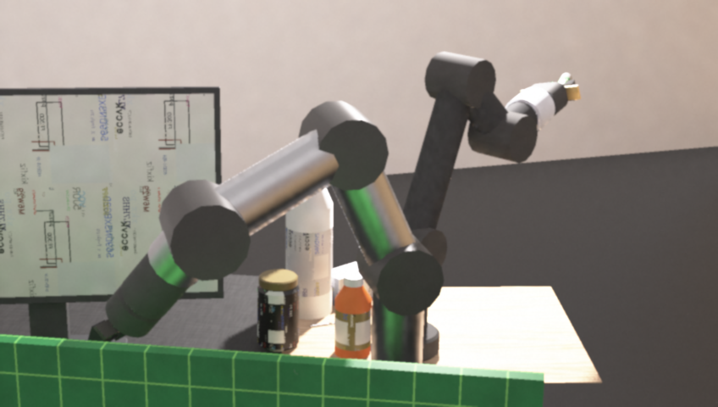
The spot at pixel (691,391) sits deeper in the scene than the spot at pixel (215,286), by five feet.
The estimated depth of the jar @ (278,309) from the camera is six feet.
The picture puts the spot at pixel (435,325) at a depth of seven feet.
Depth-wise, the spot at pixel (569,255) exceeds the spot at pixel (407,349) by eight feet.
